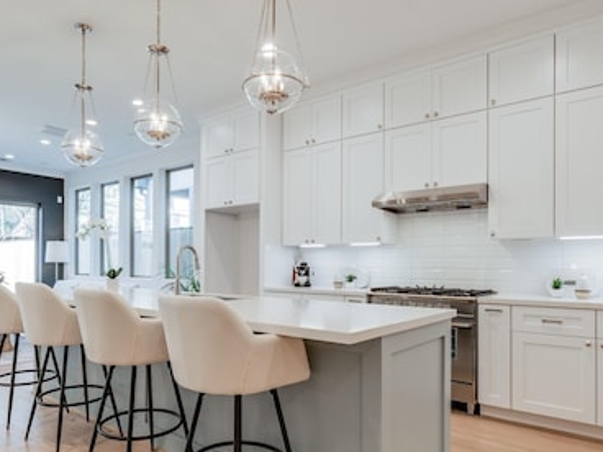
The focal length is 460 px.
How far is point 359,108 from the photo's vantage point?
14.6ft

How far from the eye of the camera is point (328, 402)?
6.17ft

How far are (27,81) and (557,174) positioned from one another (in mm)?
4717

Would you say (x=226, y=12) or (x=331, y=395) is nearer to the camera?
(x=331, y=395)

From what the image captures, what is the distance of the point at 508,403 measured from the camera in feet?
10.7

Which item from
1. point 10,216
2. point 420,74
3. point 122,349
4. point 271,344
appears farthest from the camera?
point 10,216

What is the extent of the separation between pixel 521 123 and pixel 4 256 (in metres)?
8.20

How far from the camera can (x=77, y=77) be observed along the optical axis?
4427 millimetres

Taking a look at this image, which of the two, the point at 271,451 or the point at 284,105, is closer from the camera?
the point at 271,451

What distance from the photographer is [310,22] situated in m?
3.54

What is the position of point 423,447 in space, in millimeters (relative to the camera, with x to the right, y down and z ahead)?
(558, 1031, 2092)

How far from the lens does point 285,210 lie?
4.86 meters

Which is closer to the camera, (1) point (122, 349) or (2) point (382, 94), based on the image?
(1) point (122, 349)

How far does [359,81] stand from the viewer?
4438mm

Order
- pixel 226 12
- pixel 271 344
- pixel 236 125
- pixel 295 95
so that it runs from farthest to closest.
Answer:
1. pixel 236 125
2. pixel 226 12
3. pixel 295 95
4. pixel 271 344

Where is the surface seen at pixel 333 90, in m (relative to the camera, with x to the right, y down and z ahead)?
(0.28, -1.28, 4.62)

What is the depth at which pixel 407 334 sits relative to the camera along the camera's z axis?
1.94 m

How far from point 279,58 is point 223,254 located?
3.42 m

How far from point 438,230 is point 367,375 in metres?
2.69

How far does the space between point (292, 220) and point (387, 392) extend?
10.3 ft

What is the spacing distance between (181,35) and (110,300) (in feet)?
8.11

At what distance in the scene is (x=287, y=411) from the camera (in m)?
2.00

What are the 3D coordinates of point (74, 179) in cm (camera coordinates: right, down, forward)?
(-433, -87, 852)
